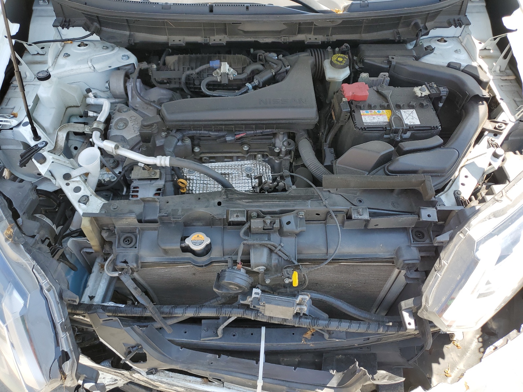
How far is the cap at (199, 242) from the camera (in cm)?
87.5
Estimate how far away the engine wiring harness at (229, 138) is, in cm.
106.4
